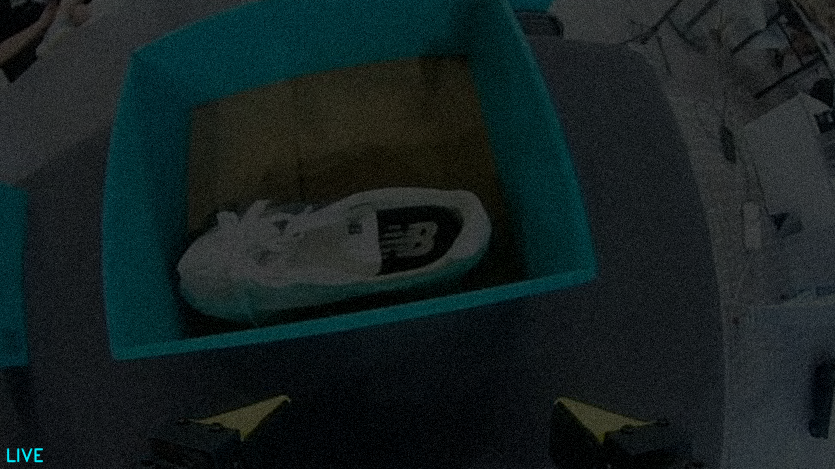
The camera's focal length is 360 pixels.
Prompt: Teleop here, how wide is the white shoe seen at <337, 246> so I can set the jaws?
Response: 7.6 centimetres.

